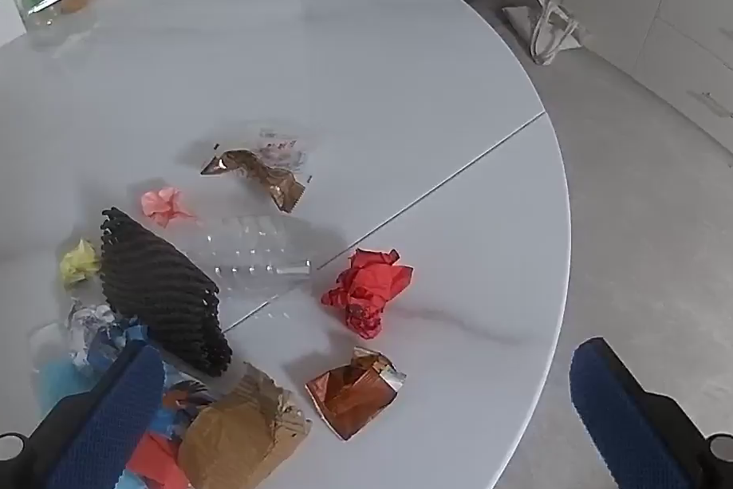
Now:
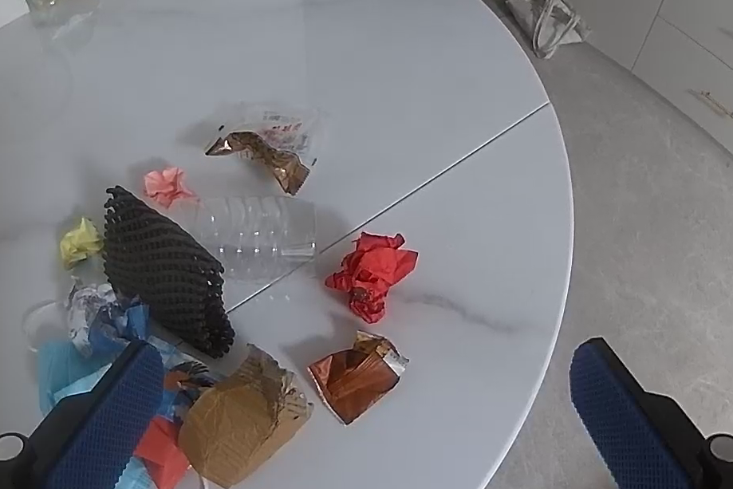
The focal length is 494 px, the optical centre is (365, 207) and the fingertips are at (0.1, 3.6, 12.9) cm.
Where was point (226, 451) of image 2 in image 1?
[226, 470]
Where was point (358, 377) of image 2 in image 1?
[356, 393]
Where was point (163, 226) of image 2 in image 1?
[158, 247]
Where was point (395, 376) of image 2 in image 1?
[392, 392]
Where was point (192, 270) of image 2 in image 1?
[188, 291]
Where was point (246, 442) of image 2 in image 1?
[245, 460]
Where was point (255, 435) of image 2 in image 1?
[253, 453]
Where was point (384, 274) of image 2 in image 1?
[381, 289]
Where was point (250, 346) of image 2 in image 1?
[246, 365]
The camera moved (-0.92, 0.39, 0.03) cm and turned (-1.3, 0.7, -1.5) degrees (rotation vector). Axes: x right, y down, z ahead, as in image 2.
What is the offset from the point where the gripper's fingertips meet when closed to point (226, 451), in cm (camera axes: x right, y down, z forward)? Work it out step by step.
Match in image 1: (226, 470)
Lens distortion: too large to triangulate
Depth by eye ≈ 27.3 cm
Right of the camera ≈ -8.7 cm
Down from the camera ≈ 15.3 cm
From the fingertips = (right, down, depth) - fingertips = (-8.7, 15.3, 27.3) - (0.1, 3.6, 12.9) = (-8.8, 11.7, 14.4) cm
Between the fingers? no
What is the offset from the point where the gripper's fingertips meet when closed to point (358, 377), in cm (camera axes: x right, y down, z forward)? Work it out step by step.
Match in image 1: (356, 393)
Lens distortion: small
Without the rotation = (356, 393) rotated by (1.3, -0.7, 1.5) degrees = (345, 380)
Disparity in x = 345 - 358 = -13 px
Pixels from centre = 345 - 365 = -20 px
Depth = (focal length × move right - pixels from centre × move ahead) / disparity = (494 × (-0.92) - (-20) × 0.03) / (-13) = (-454.48 - (-0.6)) / (-13) = -453.88 / (-13) = 34.9 cm
Right of the camera ≈ -0.5 cm
Down from the camera ≈ 12.5 cm
From the fingertips = (right, down, depth) - fingertips = (-0.5, 12.5, 34.9) - (0.1, 3.6, 12.9) = (-0.6, 8.9, 22.0) cm
Between the fingers? no
